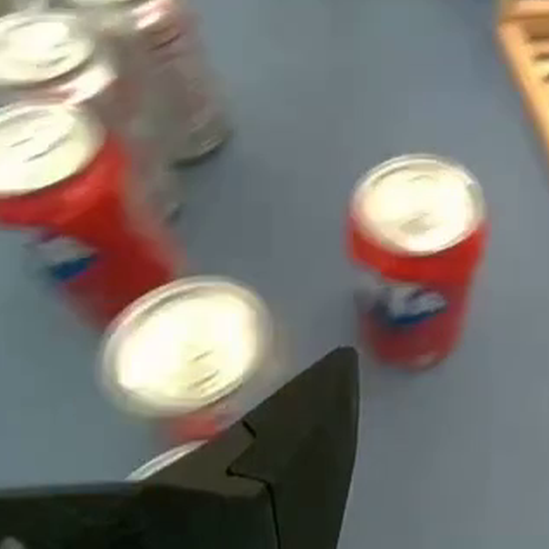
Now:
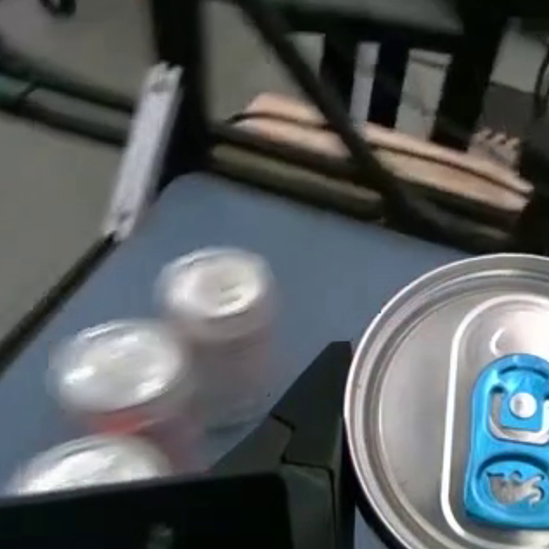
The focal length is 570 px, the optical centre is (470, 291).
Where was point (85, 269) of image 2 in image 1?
hidden
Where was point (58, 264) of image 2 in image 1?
out of view
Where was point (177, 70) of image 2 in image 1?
out of view
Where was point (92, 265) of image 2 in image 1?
hidden
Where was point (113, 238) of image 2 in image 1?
hidden
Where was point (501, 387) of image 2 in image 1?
out of view
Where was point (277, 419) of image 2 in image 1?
on the gripper
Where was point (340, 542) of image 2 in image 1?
on the gripper
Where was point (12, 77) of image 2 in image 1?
out of view
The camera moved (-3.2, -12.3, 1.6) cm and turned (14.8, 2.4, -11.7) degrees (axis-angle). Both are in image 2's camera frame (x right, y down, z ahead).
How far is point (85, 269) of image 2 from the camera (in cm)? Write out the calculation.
Match in image 1: hidden, so can't triangulate
Depth by eye ≈ 43.6 cm
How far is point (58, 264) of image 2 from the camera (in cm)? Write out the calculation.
Match in image 1: out of view, so can't triangulate
Depth by eye ≈ 42.9 cm
